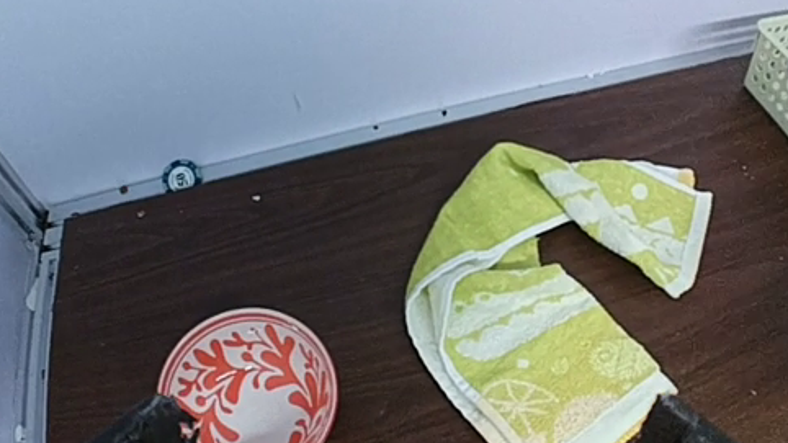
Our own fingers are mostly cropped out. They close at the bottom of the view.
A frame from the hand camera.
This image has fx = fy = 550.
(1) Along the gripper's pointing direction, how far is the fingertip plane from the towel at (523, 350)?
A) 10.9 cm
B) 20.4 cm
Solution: B) 20.4 cm
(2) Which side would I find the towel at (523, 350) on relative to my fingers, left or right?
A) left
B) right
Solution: B) right
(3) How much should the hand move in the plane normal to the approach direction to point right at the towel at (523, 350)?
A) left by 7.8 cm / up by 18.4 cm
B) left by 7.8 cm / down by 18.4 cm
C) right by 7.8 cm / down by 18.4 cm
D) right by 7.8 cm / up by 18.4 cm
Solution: C) right by 7.8 cm / down by 18.4 cm
